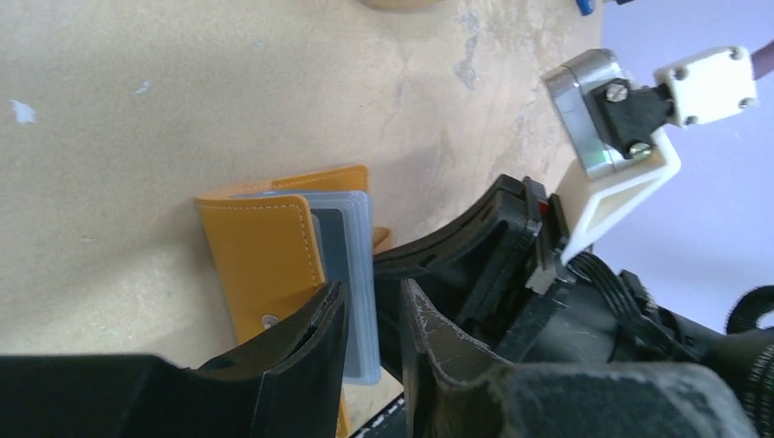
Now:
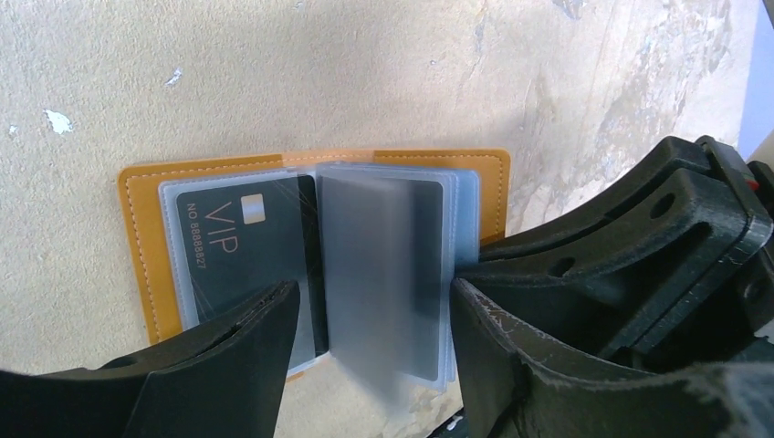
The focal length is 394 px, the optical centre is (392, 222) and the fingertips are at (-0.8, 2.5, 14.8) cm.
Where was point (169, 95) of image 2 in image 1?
[135, 103]
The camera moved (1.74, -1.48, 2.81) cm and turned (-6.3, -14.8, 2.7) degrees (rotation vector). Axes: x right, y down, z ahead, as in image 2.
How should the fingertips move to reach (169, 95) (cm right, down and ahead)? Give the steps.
Match in image 1: (135, 103)
Lens distortion: small
Corrected for the turn = (135, 103) rotated by (6.3, 14.8, -2.7) degrees = (250, 81)
Parallax in x = 250 - 169 = 81 px
Pixels from centre = 250 - 392 = -142 px
Depth = (focal length · move right - pixels from centre · move ahead) / parallax = (394 · 1.74 - (-142) · 2.81) / 81 = (685.56 - (-399.02)) / 81 = 1084.58 / 81 = 13.4 cm
Right of the camera ≈ -7.8 cm
Down from the camera ≈ -4.4 cm
Offset = (right, down, depth) - fingertips = (-7.8, -4.4, 13.4) - (-0.8, 2.5, 14.8) = (-7.0, -6.9, -1.4) cm
Is that point where the fingertips would close? no
